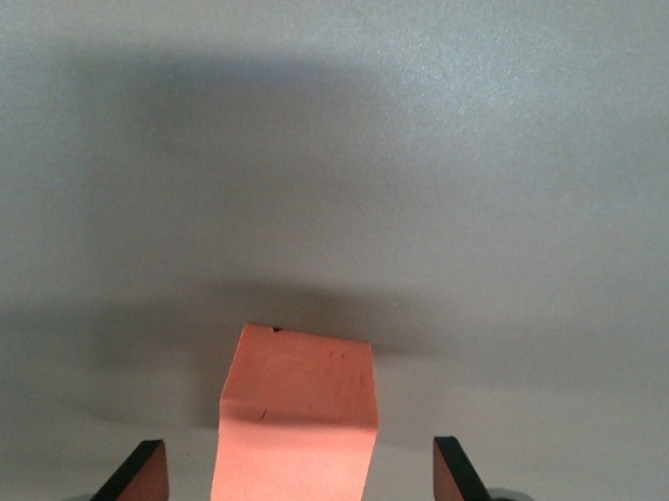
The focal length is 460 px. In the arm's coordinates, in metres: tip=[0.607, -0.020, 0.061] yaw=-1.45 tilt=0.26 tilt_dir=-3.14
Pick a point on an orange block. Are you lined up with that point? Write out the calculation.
Orange block: at (295, 434)
Going straight down, the gripper lands at: (303, 424)
Error right in the image ≈ -0.002 m
Error up in the image ≈ -0.004 m
Image right, in the arm's axes = (cos(yaw), sin(yaw)) = (cos(-1.45), sin(-1.45)) = (0.121, -0.993)
Image up, in the arm's axes = (-sin(yaw), cos(yaw)) = (0.993, 0.121)
Move = error right × image right + error up × image up = -0.002 × (0.121, -0.993) + (-0.004) × (0.993, 0.121) = (-0.004, 0.002) m
Target = tip + move = (0.607, -0.020) + (-0.004, 0.002) = (0.603, -0.018) m
Length of the move = √((-0.004)² + 0.002²) = 0.004 m
Lined up (within 0.02 m)? 0.004 < 0.02, so yes
